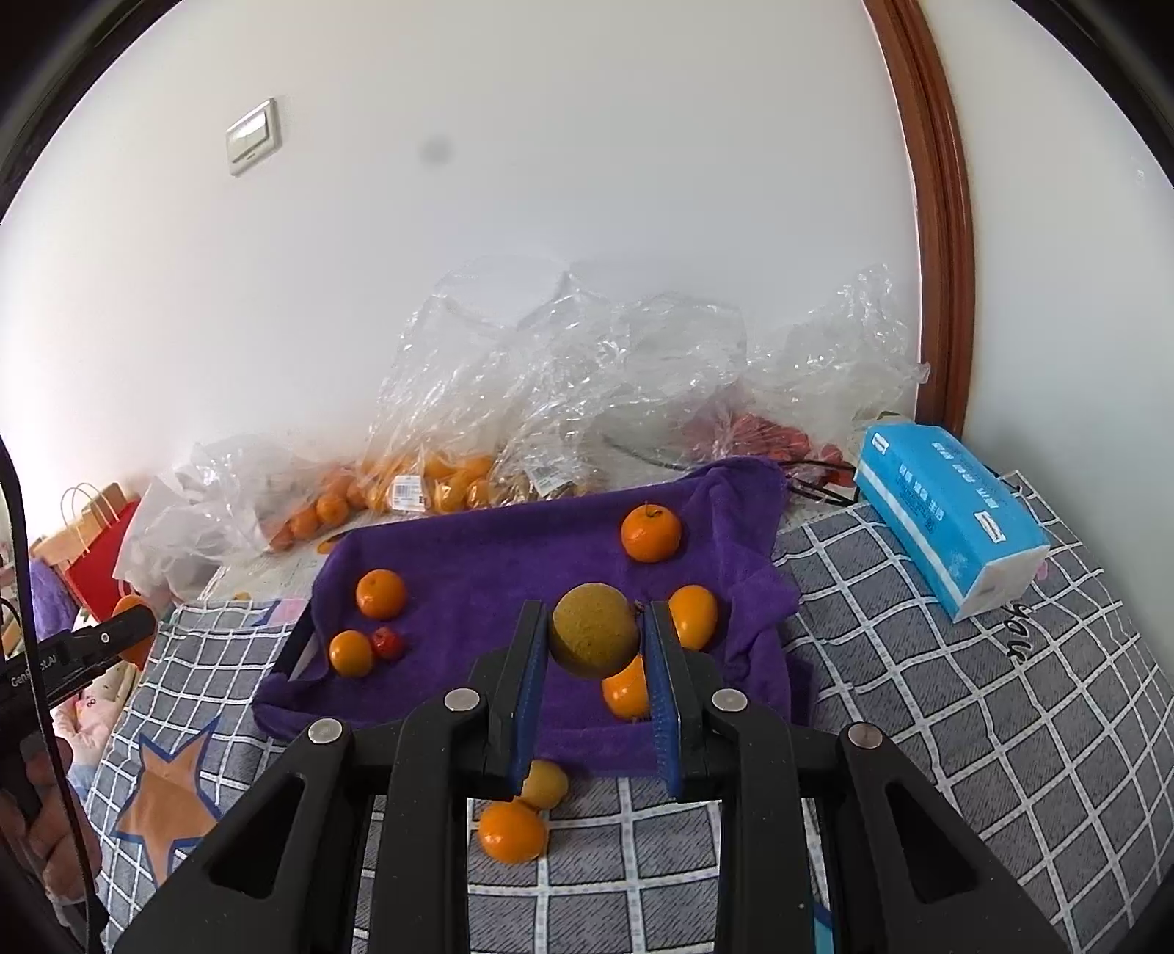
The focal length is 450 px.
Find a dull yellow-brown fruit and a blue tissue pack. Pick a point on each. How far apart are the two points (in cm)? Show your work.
Dull yellow-brown fruit: at (593, 624), depth ≈ 11.0 cm
Blue tissue pack: at (976, 544), depth ≈ 19.3 cm
Difference in the image plane ≈ 22.2 cm
Depth difference = 19.3 - 11.0 = 8.3 cm
Total distance = sqrt(difference in the image plane^2 + depth difference^2) = sqrt(22.2^2 + 8.3^2) = 23.7 cm
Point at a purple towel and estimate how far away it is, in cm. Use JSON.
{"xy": [467, 568], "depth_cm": 36.0}
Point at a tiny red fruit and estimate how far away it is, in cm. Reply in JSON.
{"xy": [389, 643], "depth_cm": 28.1}
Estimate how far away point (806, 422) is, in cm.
40.1
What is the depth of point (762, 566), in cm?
25.6
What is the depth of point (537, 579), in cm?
33.5
